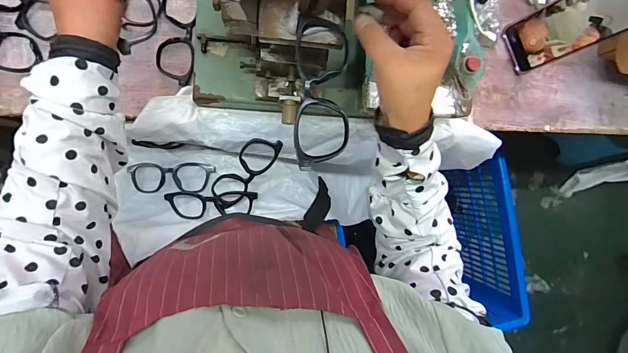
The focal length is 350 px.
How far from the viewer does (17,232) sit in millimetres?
298

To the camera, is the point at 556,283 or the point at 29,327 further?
the point at 556,283

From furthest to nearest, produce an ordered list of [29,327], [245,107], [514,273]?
[514,273] > [245,107] > [29,327]

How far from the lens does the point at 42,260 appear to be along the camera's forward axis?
291 mm

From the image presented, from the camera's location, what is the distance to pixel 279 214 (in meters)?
0.536

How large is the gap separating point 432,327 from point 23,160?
372mm

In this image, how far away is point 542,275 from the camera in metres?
1.396

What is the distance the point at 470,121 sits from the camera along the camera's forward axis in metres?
0.547

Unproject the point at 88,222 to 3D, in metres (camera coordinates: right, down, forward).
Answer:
(-0.221, 0.045, 0.338)

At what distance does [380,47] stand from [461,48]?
0.766 ft

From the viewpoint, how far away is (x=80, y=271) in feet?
1.011

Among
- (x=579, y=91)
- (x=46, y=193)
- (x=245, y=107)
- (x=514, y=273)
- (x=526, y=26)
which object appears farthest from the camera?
(x=514, y=273)

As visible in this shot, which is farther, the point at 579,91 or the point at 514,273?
the point at 514,273

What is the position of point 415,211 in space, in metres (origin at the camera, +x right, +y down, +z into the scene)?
(0.106, 0.036, 0.360)

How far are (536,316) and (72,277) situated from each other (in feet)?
5.461

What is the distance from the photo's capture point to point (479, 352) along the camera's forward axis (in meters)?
0.257

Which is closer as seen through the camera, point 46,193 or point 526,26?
point 46,193

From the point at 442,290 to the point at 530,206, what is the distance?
1341mm

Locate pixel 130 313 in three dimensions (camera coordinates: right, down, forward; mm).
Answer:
(-139, 104, 262)

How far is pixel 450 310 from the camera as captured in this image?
0.288 meters

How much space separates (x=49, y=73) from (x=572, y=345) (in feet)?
6.151

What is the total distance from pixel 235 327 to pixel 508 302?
0.969 metres

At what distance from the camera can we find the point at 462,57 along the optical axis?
45.8 centimetres
